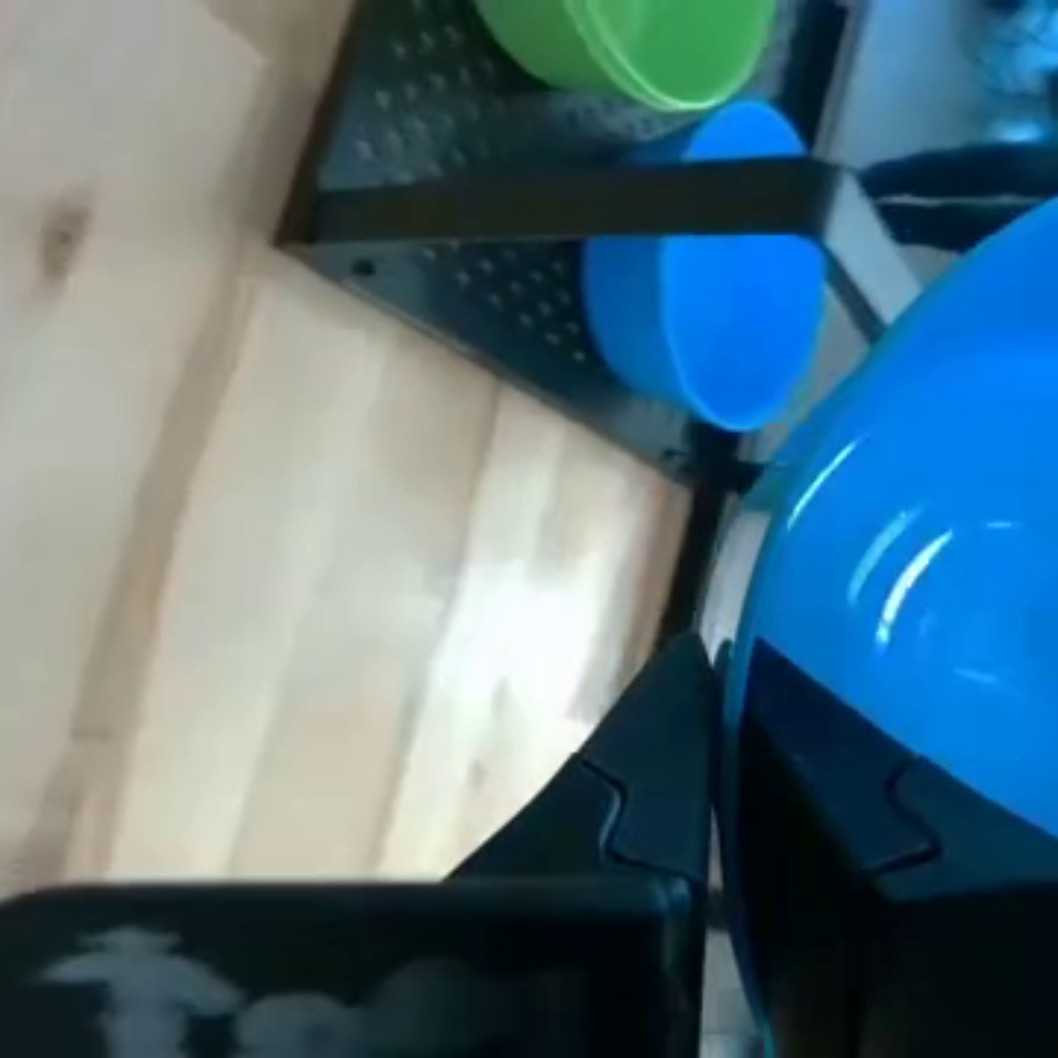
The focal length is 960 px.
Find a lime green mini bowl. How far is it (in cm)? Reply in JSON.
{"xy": [662, 54], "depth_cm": 32.1}
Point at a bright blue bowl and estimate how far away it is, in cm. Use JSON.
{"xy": [700, 298], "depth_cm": 40.2}
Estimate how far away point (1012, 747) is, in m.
0.142
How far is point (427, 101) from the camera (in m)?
0.280
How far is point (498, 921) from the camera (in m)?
0.034
